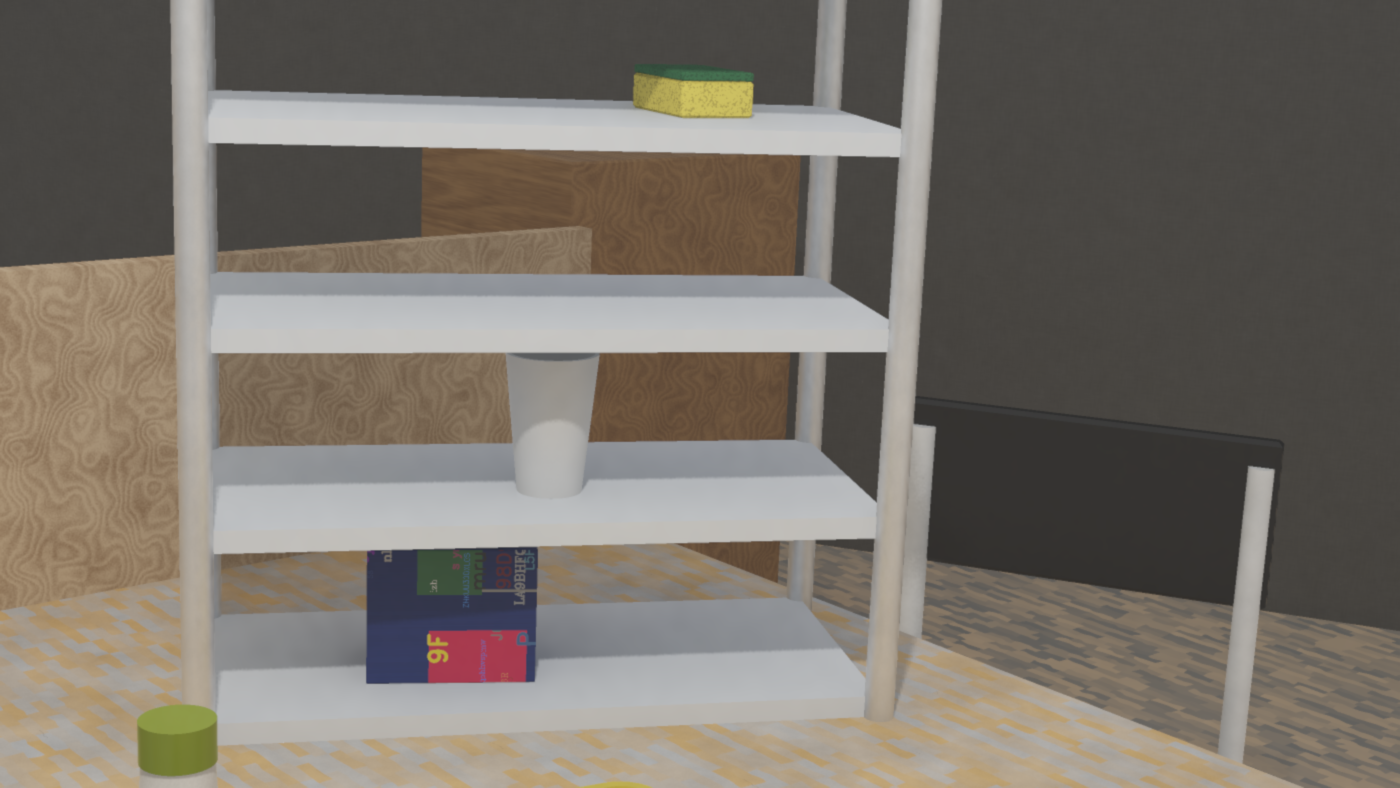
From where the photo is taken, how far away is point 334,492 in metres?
1.372

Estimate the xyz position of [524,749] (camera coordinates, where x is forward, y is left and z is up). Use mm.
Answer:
(1320, 118, -239)

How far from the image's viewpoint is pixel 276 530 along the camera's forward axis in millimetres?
1280

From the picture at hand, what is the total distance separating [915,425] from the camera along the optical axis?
2279 millimetres

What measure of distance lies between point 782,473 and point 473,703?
292 millimetres

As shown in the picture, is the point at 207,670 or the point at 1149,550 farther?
the point at 1149,550

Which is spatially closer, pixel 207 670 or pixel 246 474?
pixel 207 670

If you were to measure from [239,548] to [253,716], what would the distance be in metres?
0.121

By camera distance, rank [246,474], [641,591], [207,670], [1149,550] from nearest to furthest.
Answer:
[207,670] → [246,474] → [641,591] → [1149,550]

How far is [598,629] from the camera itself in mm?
1512

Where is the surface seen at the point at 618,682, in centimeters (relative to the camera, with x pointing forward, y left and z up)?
(140.5, 5.8, -20.6)

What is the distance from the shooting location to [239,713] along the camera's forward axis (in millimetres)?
1320

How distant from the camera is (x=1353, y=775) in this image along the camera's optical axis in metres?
3.410

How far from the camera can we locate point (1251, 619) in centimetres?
217.8

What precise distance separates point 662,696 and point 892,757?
16.8 cm

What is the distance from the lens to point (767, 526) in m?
1.353

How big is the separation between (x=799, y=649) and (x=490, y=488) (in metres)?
0.272
